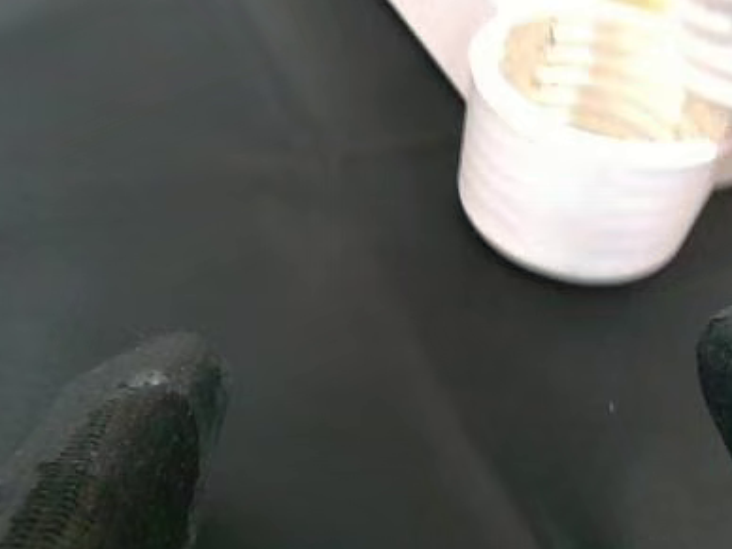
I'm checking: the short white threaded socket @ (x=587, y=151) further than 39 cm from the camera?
No
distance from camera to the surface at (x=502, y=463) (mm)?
153 mm
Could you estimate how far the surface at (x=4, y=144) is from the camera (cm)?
20.8 cm
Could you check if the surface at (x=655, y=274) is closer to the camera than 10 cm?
No
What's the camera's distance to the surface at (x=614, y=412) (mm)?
162 mm
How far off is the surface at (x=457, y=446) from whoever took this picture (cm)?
15.5 cm
